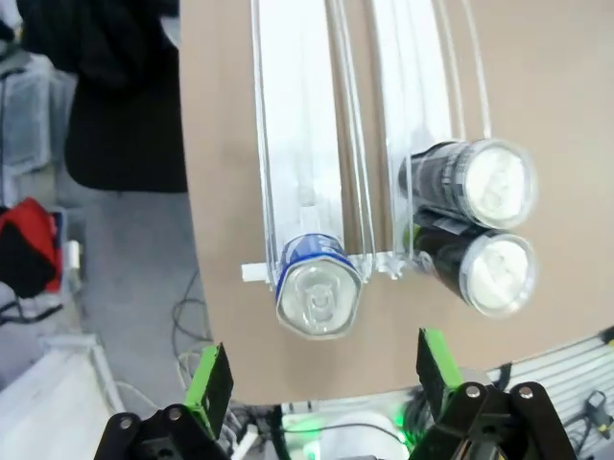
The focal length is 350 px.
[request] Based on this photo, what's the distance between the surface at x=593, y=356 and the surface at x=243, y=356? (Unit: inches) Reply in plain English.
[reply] As the crow flies, the surface at x=593, y=356 to the surface at x=243, y=356 is 28.7 inches.
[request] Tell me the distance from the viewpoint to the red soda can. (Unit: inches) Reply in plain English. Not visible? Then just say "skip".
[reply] skip
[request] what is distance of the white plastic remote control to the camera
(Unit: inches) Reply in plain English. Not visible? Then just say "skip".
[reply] skip
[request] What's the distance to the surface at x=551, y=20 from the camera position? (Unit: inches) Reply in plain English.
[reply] The surface at x=551, y=20 lies at roughly 11.7 inches from the camera.
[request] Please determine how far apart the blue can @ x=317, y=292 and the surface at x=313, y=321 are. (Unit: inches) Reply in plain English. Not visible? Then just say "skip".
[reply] The straight-line distance between the blue can @ x=317, y=292 and the surface at x=313, y=321 is 0.7 inches.
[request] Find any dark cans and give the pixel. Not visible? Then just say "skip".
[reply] x=475, y=183
